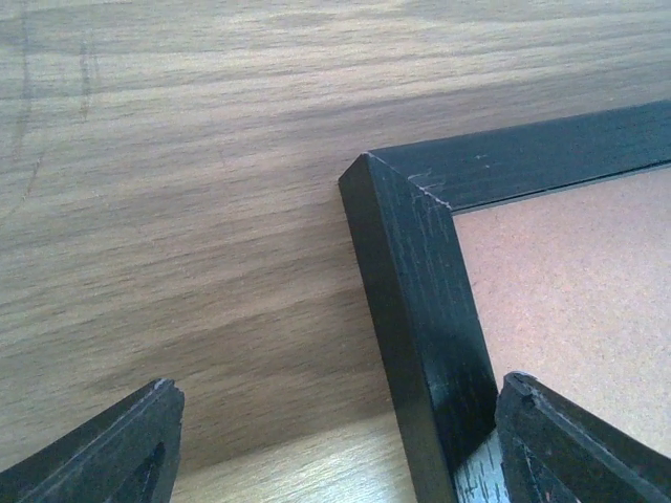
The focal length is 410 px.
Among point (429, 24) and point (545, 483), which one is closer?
point (545, 483)

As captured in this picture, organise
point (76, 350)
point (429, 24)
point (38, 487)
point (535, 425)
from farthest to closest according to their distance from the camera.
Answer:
1. point (429, 24)
2. point (76, 350)
3. point (535, 425)
4. point (38, 487)

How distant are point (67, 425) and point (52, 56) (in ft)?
0.303

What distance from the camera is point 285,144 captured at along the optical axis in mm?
117

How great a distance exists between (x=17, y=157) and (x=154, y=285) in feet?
0.149

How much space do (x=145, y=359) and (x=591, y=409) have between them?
0.117m

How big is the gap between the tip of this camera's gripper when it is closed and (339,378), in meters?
0.018

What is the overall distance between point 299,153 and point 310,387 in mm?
65

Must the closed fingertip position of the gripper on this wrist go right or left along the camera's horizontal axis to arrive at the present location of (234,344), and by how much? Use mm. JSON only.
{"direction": "left", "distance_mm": 27}

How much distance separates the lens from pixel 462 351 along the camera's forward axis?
0.316 feet

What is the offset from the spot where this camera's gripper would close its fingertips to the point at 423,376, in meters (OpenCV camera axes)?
(0.020, -0.007, -0.001)

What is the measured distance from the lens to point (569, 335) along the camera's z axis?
0.361 ft

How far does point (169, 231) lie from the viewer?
10.7 cm

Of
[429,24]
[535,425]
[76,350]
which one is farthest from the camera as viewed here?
[429,24]

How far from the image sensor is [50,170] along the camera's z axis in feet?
0.332

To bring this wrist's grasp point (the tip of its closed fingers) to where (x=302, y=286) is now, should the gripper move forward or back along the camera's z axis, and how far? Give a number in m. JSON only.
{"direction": "forward", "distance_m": 0.018}

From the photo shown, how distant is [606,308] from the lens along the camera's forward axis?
0.375 ft

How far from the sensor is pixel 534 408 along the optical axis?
7.6 centimetres

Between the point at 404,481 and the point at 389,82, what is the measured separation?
118 mm

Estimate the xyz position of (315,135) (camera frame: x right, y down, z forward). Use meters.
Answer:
(-0.005, -0.035, 0.120)

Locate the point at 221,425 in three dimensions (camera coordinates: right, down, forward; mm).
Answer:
(-29, 43, 104)

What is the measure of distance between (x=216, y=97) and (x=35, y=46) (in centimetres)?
4.6

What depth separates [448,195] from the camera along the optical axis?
3.94 inches

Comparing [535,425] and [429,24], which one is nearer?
[535,425]

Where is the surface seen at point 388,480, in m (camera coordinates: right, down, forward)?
(0.015, 0.062, 0.113)

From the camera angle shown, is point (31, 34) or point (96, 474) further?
point (31, 34)

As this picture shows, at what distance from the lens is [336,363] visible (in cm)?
11.3
